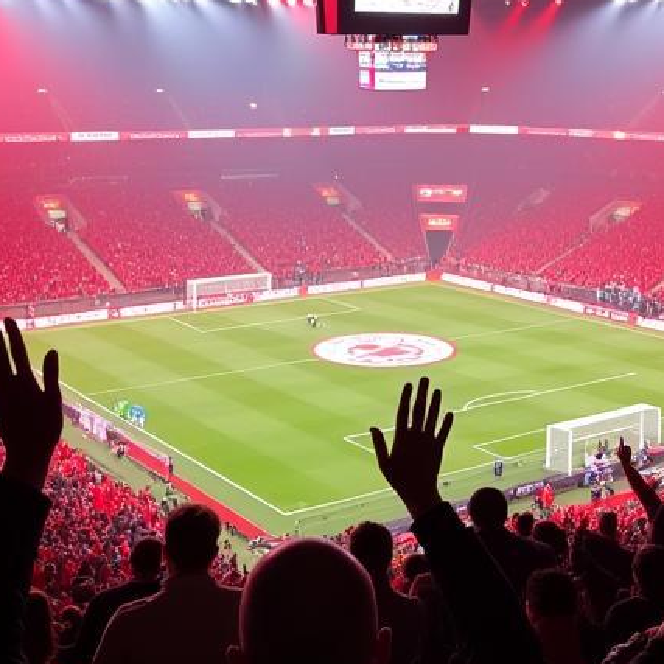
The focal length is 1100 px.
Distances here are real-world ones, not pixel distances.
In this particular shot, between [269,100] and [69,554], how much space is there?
155ft

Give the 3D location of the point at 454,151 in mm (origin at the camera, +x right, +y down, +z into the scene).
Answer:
(7343, -10792, 64740)

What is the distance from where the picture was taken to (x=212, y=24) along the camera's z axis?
198ft

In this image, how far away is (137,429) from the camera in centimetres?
3093

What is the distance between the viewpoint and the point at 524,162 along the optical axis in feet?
207

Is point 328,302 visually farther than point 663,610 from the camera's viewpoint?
Yes

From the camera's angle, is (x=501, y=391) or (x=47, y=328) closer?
(x=501, y=391)

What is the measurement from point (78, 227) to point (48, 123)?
5.81 meters

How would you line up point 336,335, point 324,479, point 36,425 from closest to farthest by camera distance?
point 36,425
point 324,479
point 336,335

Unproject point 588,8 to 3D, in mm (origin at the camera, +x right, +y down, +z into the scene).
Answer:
(14471, -18257, 60468)

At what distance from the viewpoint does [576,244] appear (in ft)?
177

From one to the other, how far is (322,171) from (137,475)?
1466 inches

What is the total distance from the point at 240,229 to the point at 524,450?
30301 mm

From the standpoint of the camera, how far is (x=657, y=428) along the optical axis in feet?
94.7

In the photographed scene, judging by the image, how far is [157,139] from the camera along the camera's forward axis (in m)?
58.7

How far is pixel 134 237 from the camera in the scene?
52.8m

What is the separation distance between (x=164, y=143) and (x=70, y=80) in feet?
19.9

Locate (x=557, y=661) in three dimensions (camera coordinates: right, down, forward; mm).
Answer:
(923, 1344, 4507)

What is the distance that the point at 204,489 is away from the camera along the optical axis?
26855 mm

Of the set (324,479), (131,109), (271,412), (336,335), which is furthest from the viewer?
(131,109)

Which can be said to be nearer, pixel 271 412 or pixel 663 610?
pixel 663 610

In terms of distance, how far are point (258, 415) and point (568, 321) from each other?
1742 cm

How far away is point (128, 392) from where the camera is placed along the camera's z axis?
115 ft
